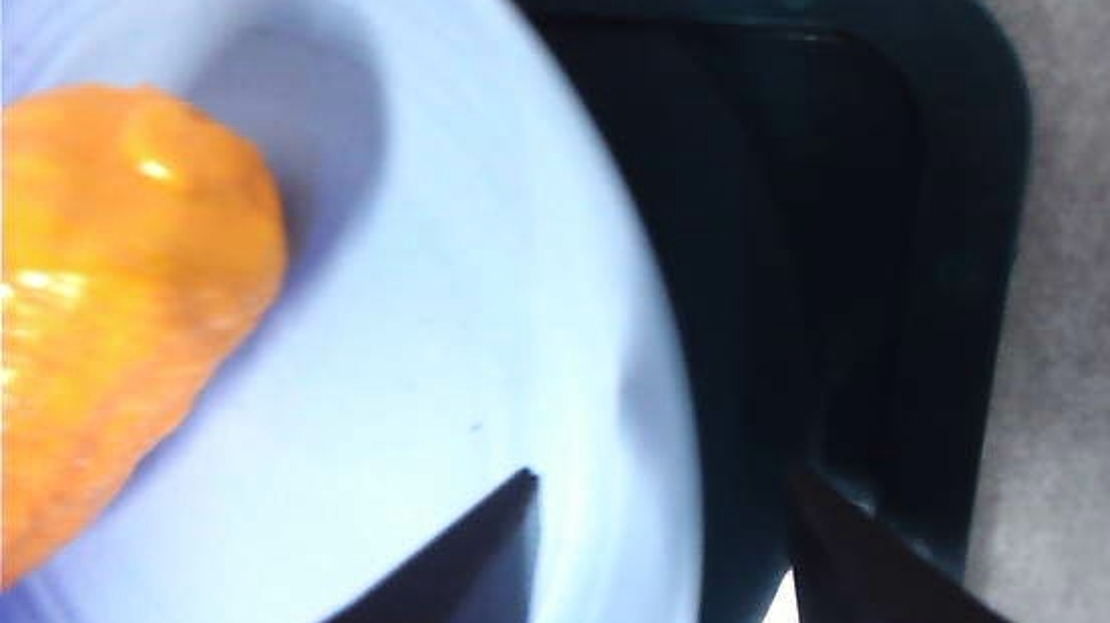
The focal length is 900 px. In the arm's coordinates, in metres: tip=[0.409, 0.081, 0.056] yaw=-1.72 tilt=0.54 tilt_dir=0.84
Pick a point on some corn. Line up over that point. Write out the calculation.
Corn: at (113, 342)
Going straight down, the gripper lands at: (672, 492)
Offset right in the image: about -0.078 m
Offset up in the image: about 0.018 m
Image right, in the arm's axes = (cos(yaw), sin(yaw)) = (cos(-1.72), sin(-1.72)) = (-0.149, -0.989)
Image up, in the arm's axes = (-sin(yaw), cos(yaw)) = (0.989, -0.149)
Move = offset right * image right + offset up * image up = -0.078 * (-0.149, -0.989) + 0.018 * (0.989, -0.149) = (0.029, 0.074) m
New position = tip + move = (0.409, 0.081) + (0.029, 0.074) = (0.438, 0.155) m
Distance to move = sqrt(0.029^2 + 0.074^2) = 0.079 m
Lined up already (within 0.02 m)? 0.079 >= 0.02, so no
